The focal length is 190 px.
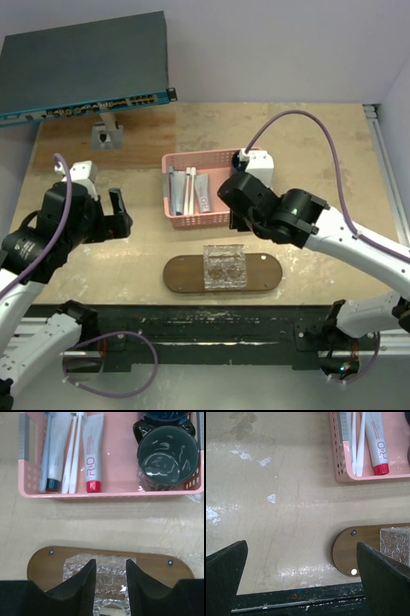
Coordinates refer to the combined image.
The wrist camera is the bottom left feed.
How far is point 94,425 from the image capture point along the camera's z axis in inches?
14.39

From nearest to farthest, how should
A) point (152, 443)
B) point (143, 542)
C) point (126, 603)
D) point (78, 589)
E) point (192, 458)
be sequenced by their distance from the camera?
point (78, 589)
point (192, 458)
point (152, 443)
point (126, 603)
point (143, 542)

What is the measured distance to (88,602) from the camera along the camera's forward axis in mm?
85

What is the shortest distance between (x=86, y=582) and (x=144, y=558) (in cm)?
24.8

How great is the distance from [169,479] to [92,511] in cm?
16.0

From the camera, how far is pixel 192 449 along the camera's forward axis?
10.27 inches

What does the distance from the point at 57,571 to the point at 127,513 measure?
0.568 ft

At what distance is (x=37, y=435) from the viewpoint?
0.343 metres

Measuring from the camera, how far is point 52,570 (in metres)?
0.351

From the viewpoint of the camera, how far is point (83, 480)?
1.222 ft

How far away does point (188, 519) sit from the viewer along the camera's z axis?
33.5 centimetres

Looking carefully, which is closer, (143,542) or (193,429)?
(193,429)

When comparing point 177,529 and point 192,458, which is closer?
point 192,458

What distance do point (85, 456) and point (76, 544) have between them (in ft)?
0.570

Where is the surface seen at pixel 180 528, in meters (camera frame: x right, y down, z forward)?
(0.148, 0.028, 0.337)

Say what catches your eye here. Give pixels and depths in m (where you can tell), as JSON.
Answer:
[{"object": "mugs", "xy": [167, 456], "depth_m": 0.331}, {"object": "pink basket", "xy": [114, 493]}, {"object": "toothbrushes", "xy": [71, 454], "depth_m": 0.374}]

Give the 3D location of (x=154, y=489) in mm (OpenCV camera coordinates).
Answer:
(87, -40, 300)

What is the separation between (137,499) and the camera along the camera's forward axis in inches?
14.00
